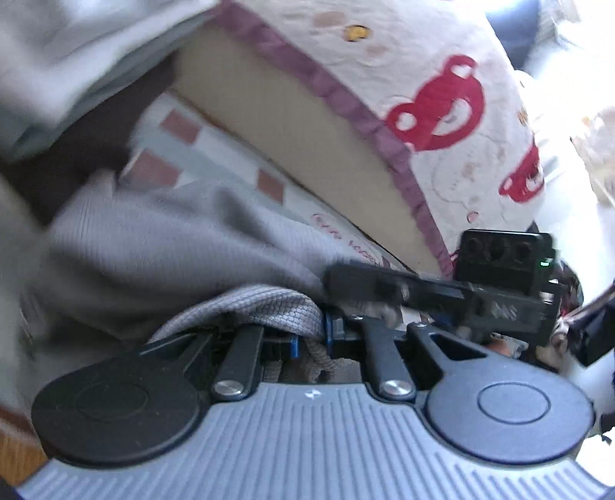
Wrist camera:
Less than 20 cm from the camera: is that where the spot at (254, 155) is? Return a boolean. False
What is the direct line distance between the spot at (446, 67) and the spot at (460, 50)? In cm, please. 4.8 cm
Report the depth value at the spot at (395, 124). In cm, please. 48.7 cm
Give me the depth of the spot at (460, 50). In cm, please. 36.9 cm
From where the camera sits, does the spot at (437, 132) lie nearer than the spot at (446, 67)? Return a boolean. False
